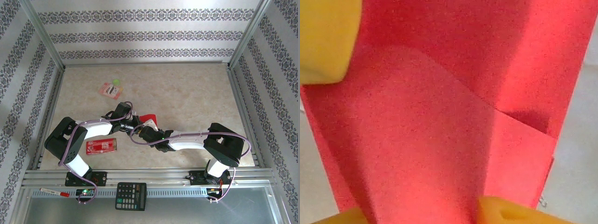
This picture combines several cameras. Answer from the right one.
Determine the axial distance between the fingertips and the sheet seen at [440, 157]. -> 1.2 cm
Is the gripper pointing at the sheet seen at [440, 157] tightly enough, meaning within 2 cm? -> yes
